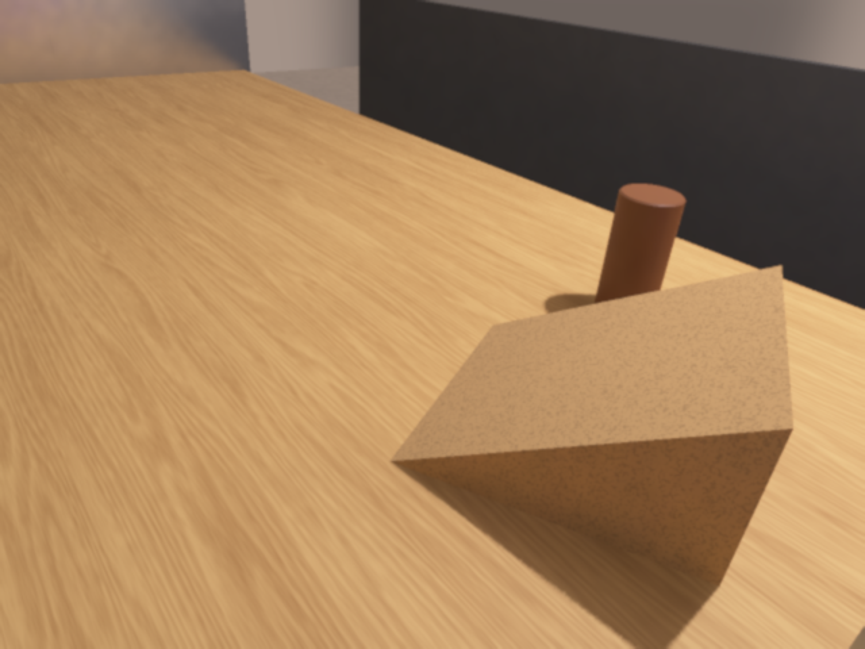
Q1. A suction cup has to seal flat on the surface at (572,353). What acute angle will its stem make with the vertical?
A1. ~29 deg

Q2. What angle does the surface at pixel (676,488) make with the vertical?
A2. ~0 deg

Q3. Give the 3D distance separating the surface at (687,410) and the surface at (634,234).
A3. ~170 millimeters

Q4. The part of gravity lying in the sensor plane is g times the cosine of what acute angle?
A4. ~31 deg

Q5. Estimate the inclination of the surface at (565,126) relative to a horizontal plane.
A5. ~90 deg

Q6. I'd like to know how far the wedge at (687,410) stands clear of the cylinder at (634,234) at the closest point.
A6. ~46 millimeters

